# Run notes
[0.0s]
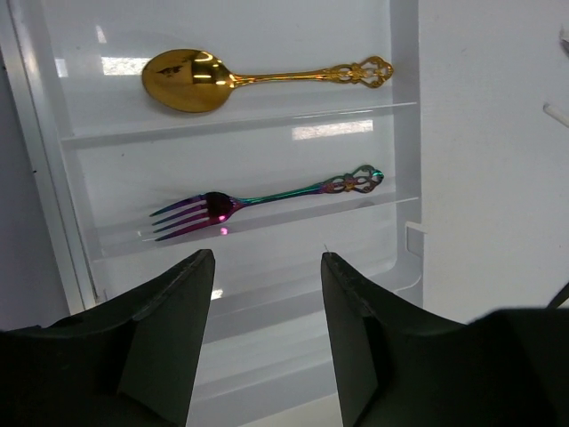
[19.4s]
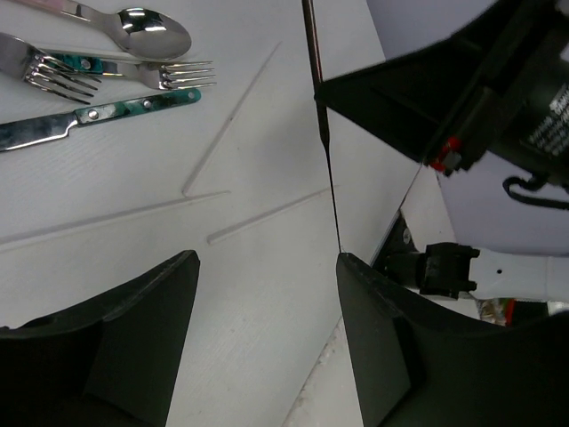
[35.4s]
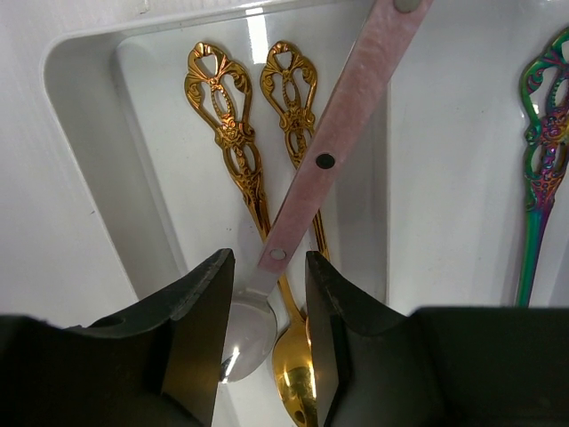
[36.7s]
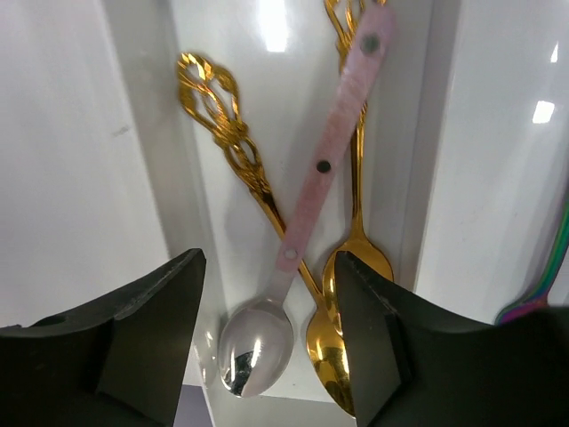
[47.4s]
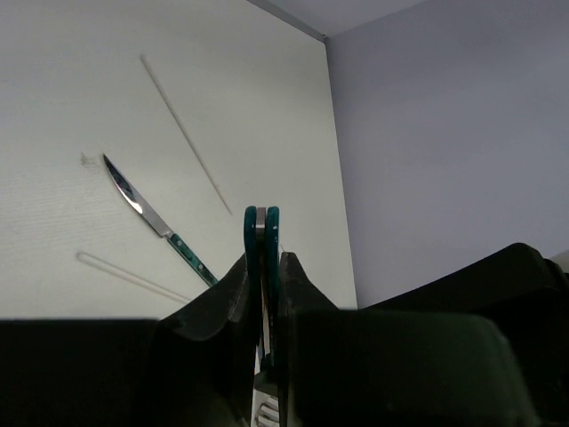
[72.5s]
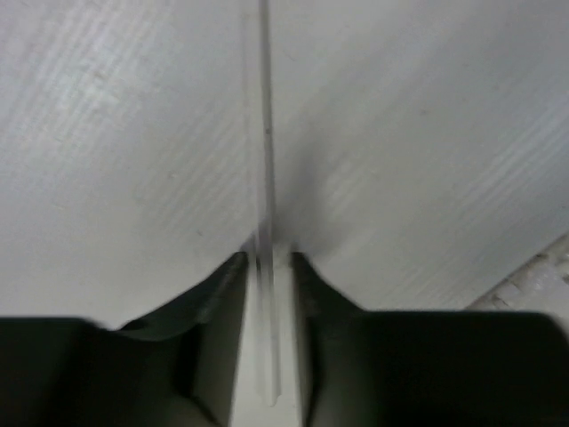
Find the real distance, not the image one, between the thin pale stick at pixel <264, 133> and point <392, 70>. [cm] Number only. 4.8
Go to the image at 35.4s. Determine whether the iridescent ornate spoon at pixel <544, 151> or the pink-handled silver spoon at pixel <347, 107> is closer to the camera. pink-handled silver spoon
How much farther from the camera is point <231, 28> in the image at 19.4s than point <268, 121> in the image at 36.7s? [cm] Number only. 22.3
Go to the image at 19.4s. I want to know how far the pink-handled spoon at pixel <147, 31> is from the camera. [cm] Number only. 27.7
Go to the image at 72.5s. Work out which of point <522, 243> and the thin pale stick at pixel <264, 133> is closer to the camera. thin pale stick at pixel <264, 133>
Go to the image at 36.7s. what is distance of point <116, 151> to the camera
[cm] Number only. 16.4
